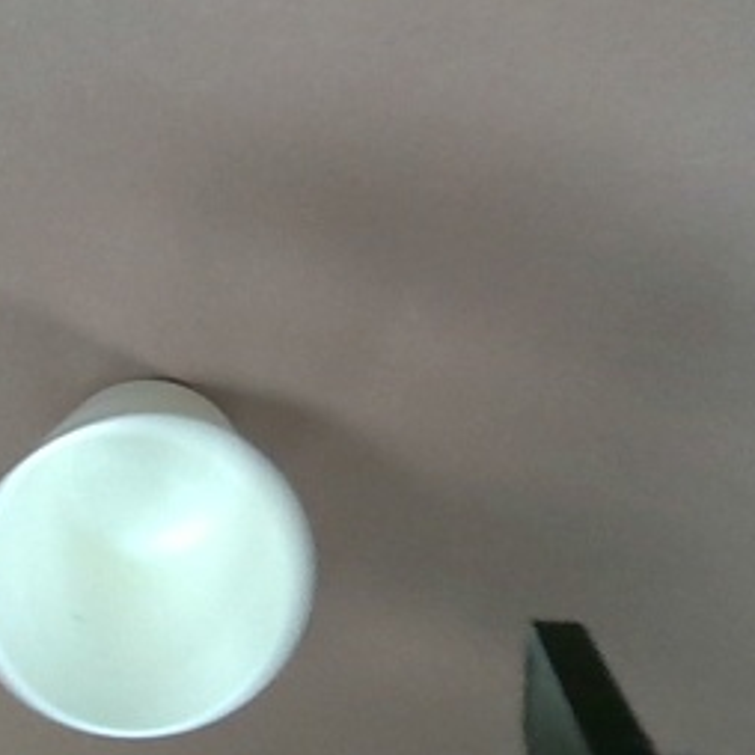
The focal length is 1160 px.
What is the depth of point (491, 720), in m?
0.364
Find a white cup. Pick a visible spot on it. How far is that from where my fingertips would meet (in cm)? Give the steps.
Where the fingertips would meet: at (189, 683), depth ≈ 16.4 cm
White cup: at (138, 578), depth ≈ 27.3 cm
Ahead = object depth - fingertip depth = 27.3 - 16.4 = 10.9 cm
Right of the fingertips ≈ -1.9 cm
Down from the fingertips ≈ 1.6 cm
Total distance = √(ahead² + right² + down²) = √(10.9² + (-1.9)² + 1.6²) = 11.2 cm
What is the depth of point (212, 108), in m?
0.330
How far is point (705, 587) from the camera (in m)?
0.355
